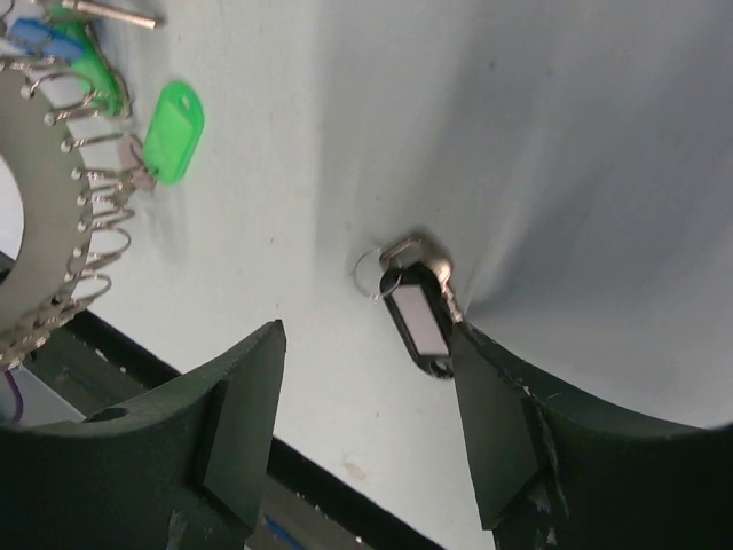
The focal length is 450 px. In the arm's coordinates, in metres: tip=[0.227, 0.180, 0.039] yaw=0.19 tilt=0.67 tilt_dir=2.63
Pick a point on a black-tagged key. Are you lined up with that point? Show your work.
Black-tagged key: at (418, 324)
Spot straight below the gripper: (395, 304)
Error right in the picture ≈ 0.008 m
Error up in the picture ≈ -0.008 m
Picture right, in the arm's axes = (cos(yaw), sin(yaw)) = (cos(0.19), sin(0.19)) = (0.982, 0.189)
Picture up, in the arm's axes = (-sin(yaw), cos(yaw)) = (-0.189, 0.982)
Move = error right × picture right + error up × picture up = 0.008 × (0.982, 0.189) + (-0.008) × (-0.189, 0.982) = (0.009, -0.006) m
Target = tip + move = (0.227, 0.180) + (0.009, -0.006) = (0.236, 0.174) m
Distance to move = √(0.009² + (-0.006)²) = 0.011 m
Lined up (within 0.02 m)? 0.011 < 0.02, so yes
